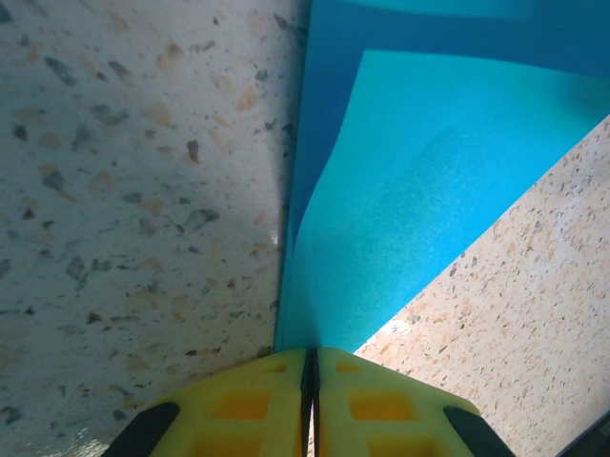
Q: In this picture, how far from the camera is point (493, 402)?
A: 168 millimetres
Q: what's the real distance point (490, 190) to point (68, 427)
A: 112 millimetres
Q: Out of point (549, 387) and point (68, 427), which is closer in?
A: point (68, 427)
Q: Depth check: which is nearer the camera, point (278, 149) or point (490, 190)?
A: point (278, 149)
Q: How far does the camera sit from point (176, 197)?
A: 62 millimetres
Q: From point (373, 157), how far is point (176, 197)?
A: 40 millimetres
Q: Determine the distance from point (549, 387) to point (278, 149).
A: 218 millimetres
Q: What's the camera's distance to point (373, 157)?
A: 78 millimetres
